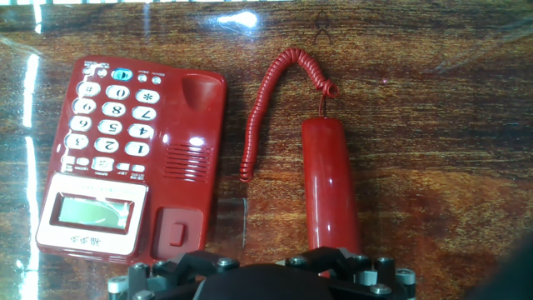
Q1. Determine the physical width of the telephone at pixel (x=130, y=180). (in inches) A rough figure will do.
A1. 6

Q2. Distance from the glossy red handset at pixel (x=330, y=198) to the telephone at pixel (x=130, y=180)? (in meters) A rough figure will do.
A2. 0.20

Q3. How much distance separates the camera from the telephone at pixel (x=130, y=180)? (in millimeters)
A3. 369

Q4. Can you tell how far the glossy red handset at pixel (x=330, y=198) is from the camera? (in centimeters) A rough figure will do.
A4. 36

